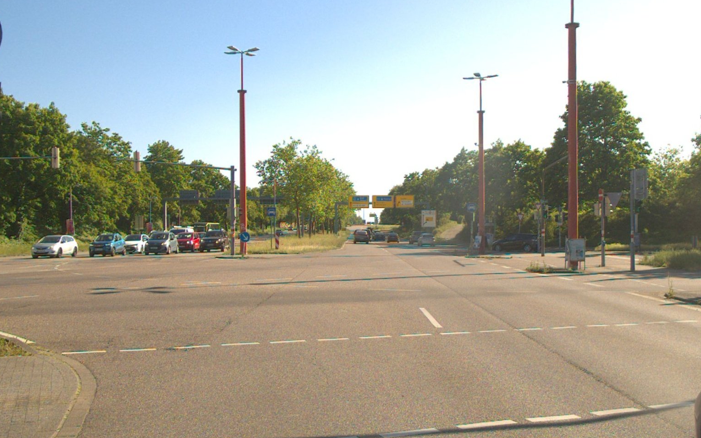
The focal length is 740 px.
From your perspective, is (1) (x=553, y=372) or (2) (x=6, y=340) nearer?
(1) (x=553, y=372)

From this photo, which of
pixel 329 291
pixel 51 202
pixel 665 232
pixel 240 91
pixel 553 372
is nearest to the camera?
pixel 553 372

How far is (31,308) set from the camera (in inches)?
592

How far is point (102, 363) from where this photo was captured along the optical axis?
8921mm

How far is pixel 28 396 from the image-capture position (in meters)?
7.11

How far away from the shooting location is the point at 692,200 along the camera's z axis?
69.6 m

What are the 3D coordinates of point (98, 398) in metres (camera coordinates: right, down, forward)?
(-2.40, 1.63, 7.02)

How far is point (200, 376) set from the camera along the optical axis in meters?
8.10

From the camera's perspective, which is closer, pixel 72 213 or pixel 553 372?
pixel 553 372

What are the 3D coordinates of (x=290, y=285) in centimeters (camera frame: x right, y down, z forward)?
(-171, 180, 2101)

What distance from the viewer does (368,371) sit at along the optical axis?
856 centimetres

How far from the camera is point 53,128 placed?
6481 cm

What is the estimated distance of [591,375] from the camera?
817 cm

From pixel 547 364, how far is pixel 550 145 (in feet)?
214

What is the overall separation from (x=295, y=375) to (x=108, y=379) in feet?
6.58

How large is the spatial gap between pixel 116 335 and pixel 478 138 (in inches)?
1824

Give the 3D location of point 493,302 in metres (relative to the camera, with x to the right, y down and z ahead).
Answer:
(3.21, 1.79, 16.65)

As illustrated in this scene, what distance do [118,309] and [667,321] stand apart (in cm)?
1046

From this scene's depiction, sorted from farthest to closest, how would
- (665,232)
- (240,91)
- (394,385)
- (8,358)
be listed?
(665,232), (240,91), (8,358), (394,385)

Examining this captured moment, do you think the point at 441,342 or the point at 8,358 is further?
the point at 441,342

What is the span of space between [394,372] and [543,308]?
7.73 metres

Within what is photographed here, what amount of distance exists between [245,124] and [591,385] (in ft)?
138

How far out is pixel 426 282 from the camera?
2237cm
